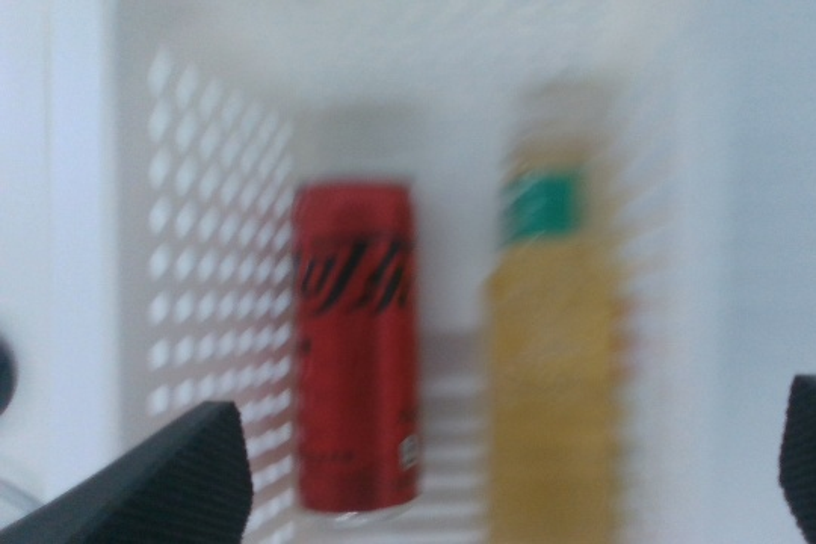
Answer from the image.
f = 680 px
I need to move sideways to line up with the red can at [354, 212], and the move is 6 cm left.
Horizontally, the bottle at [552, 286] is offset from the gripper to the right.
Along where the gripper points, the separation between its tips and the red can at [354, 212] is 17 cm.
